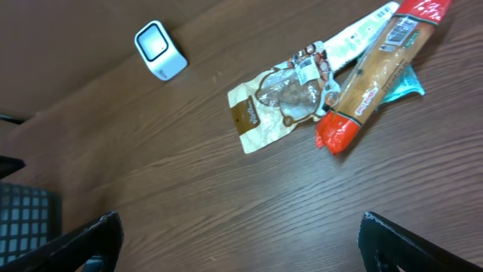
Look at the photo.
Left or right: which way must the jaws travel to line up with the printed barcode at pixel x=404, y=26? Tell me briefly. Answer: To line up with the printed barcode at pixel x=404, y=26, the gripper must shift right.
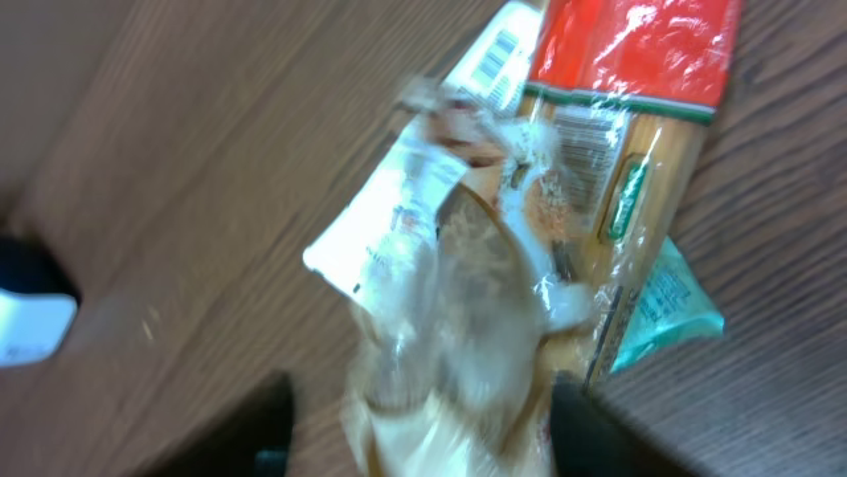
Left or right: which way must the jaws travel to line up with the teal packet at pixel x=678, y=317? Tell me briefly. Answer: To line up with the teal packet at pixel x=678, y=317, the gripper must shift right.
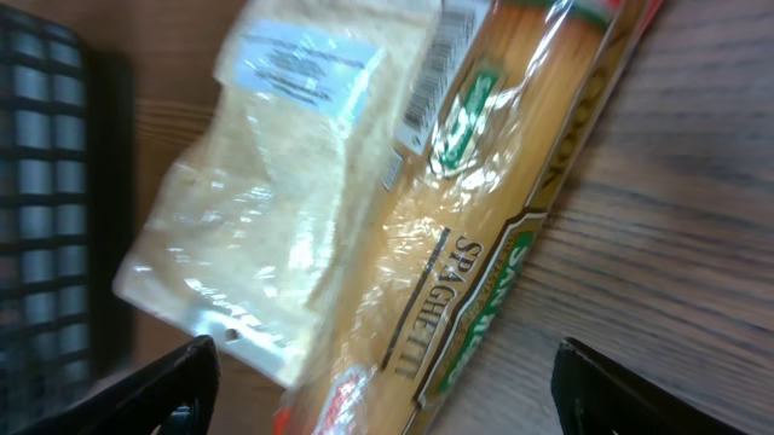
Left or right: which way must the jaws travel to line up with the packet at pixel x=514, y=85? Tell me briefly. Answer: To line up with the packet at pixel x=514, y=85, the gripper must shift right.
